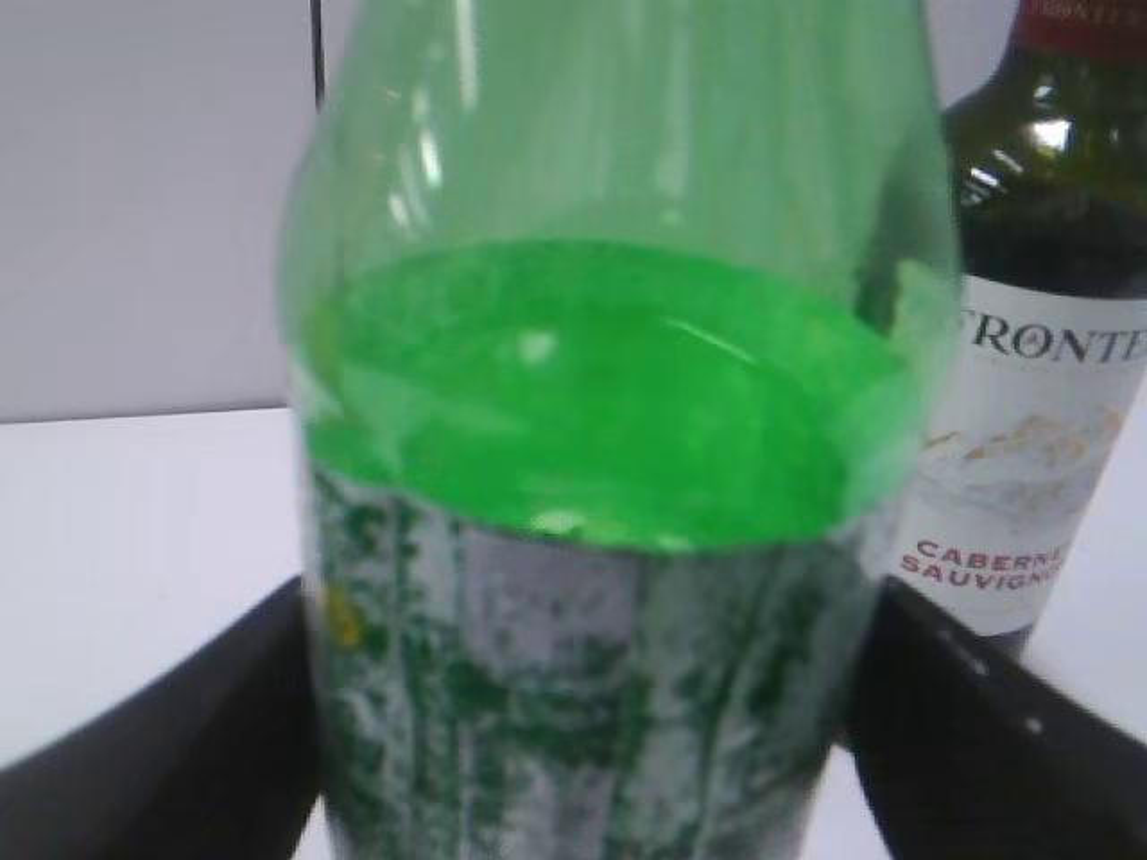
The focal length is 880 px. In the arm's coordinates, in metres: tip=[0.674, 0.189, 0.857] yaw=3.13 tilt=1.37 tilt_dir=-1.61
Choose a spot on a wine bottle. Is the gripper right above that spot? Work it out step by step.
Wine bottle: at (1040, 359)
Going straight down, the gripper lands: below the image
Offset right in the image: about 0.088 m
Offset up in the image: about 0.070 m
Image right, in the arm's axes = (cos(yaw), sin(yaw)) = (cos(3.13), sin(3.13)) = (-1.000, 0.012)
Image up, in the arm's axes = (-sin(yaw), cos(yaw)) = (-0.012, -1.000)
Move = offset right * image right + offset up * image up = 0.088 * (-1.000, 0.012) + 0.070 * (-0.012, -1.000) = (-0.089, -0.069) m
Goal = tip + move = (0.674, 0.189) + (-0.089, -0.069) = (0.585, 0.120) m
Length of the move = sqrt((-0.089)^2 + (-0.069)^2) = 0.113 m
Lined up (within 0.02 m)? 0.113 >= 0.02, so no
